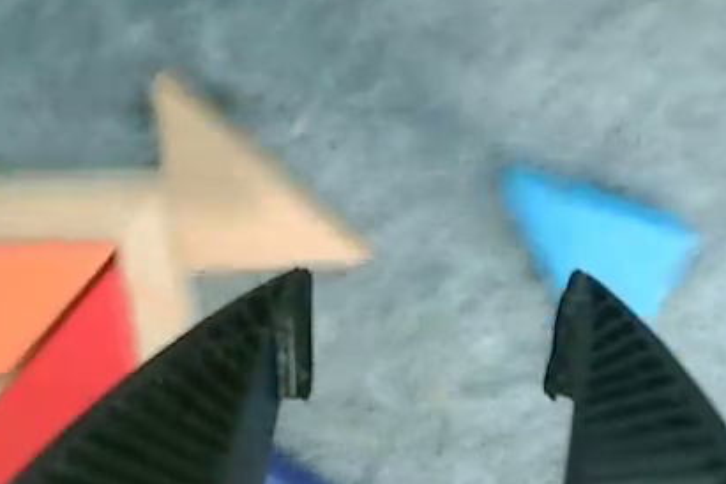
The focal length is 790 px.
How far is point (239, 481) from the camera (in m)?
0.092
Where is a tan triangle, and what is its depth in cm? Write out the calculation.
Location: (242, 216)
Edges: (181, 261), (269, 160)
Apparent span = √((269 − 181)² + (261 − 160)²) = 134 px
Actual span ≈ 2.4 cm
Depth = focal length × actual span ÷ apparent span = 790 × 2.4 ÷ 134 = 14.1 cm
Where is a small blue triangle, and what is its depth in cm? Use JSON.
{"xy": [635, 248], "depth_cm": 13.8}
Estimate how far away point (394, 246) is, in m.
0.149
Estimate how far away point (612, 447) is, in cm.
8.7
